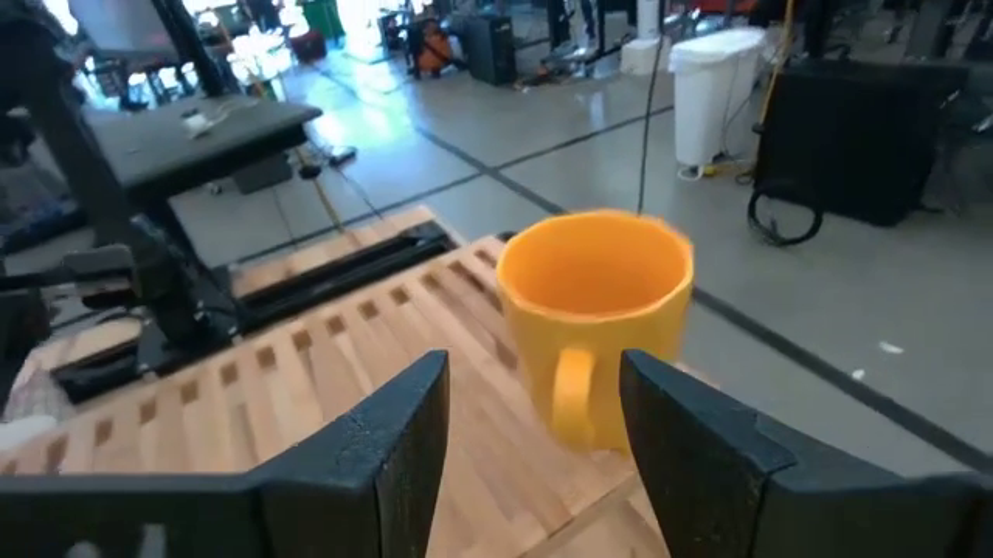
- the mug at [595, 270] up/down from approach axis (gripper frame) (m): down: 0.031
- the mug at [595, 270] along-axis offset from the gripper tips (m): 0.153
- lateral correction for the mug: right
